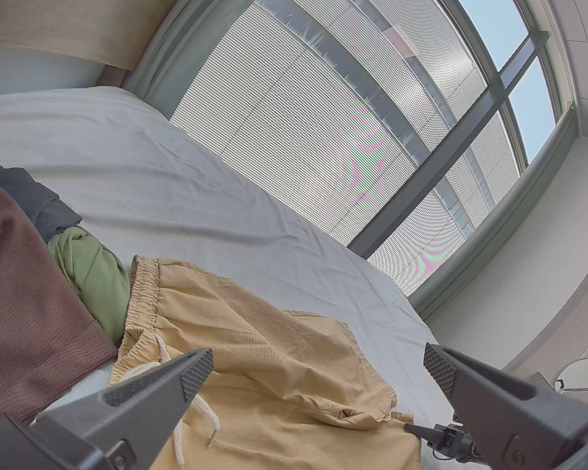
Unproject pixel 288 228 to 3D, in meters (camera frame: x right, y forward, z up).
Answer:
(-0.021, 0.854, 0.023)

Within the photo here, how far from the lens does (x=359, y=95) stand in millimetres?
1080

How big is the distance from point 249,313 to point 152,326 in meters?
0.144

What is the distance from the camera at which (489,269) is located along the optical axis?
1600 mm

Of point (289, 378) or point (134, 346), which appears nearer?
point (134, 346)

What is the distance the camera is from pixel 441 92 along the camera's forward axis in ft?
3.720

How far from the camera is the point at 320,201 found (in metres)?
1.345

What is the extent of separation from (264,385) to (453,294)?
2079mm

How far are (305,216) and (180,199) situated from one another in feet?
3.120

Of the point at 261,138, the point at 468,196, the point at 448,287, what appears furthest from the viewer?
the point at 448,287

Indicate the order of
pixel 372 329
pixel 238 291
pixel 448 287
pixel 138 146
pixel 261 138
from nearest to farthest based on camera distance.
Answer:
pixel 238 291 < pixel 138 146 < pixel 372 329 < pixel 261 138 < pixel 448 287

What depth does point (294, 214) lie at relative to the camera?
109.2 cm

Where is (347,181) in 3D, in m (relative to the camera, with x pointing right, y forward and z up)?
(0.315, 1.316, 0.321)

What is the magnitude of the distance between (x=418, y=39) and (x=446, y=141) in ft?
2.256

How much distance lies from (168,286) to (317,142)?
3.655ft

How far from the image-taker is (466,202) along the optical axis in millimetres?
1457

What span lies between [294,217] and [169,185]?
0.631m

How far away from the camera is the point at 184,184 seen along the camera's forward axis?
1.794 ft

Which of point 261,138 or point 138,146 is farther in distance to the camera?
point 261,138

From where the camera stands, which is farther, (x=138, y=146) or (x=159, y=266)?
(x=138, y=146)

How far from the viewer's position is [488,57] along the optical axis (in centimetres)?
96.3

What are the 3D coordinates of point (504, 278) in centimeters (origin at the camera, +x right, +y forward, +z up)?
(181.4, 146.0, -38.2)

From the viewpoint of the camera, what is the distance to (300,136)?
3.726ft
